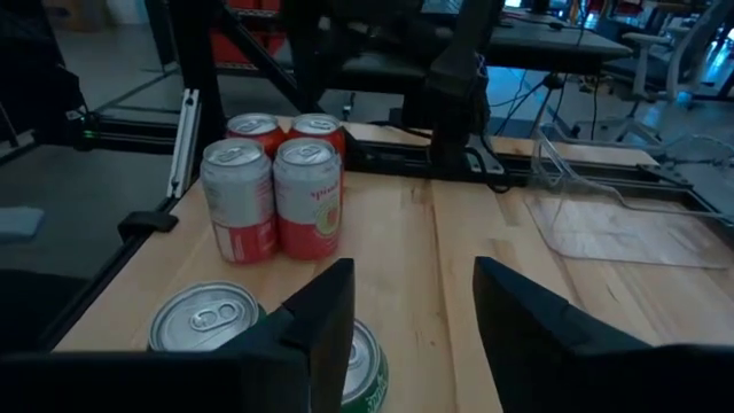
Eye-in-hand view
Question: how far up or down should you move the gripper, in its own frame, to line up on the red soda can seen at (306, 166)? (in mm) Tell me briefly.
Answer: You'd move 30 millimeters down.

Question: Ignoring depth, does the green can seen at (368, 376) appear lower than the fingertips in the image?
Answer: Yes.

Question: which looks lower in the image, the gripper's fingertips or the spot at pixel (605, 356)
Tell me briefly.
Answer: The spot at pixel (605, 356) is lower in the image.

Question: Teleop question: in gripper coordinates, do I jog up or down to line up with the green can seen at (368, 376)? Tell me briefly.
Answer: The gripper should go down.

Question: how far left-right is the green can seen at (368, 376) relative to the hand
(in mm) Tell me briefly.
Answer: 12 millimeters to the left, more or less.

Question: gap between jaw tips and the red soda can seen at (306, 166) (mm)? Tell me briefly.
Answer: 256 millimeters from the fingertips.

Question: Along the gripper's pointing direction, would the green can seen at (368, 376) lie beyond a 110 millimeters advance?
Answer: No

